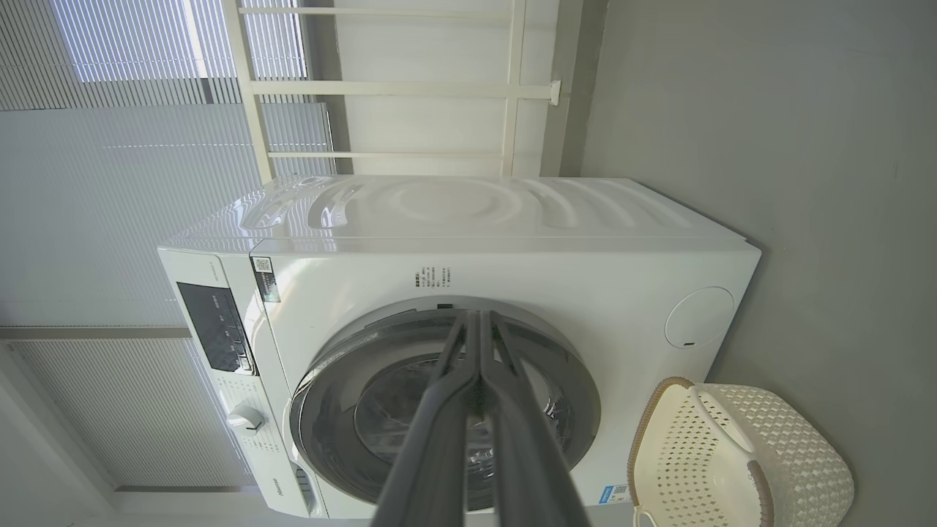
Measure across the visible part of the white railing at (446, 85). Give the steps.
Real size: about 86.3 cm
Endpoints: (241, 91), (559, 83)
Size in pixels = sqrt((559 - 241)^2 + (91 - 83)^2) = 318 px
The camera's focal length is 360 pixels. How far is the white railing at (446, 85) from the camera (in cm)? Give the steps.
Depth = focal length * real size / size in pixels = 360 * 86.3 / 318 = 97.7 cm
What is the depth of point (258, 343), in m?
0.453
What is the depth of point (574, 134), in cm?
107.7
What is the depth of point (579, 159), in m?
1.111
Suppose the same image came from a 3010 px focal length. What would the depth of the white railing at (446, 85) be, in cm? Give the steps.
Depth = focal length * real size / size in pixels = 3010 * 86.3 / 318 = 816.9 cm
